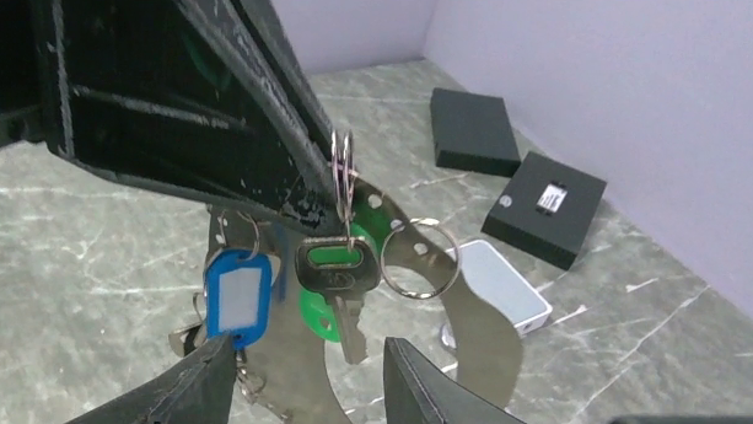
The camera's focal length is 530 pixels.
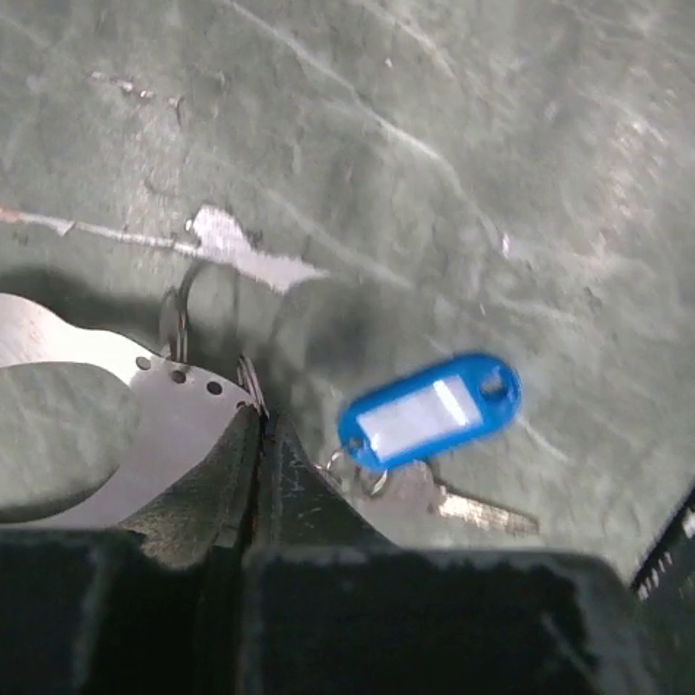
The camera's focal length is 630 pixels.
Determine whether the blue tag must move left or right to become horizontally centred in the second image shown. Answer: Left.
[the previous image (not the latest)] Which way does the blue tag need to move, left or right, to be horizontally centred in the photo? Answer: Right.
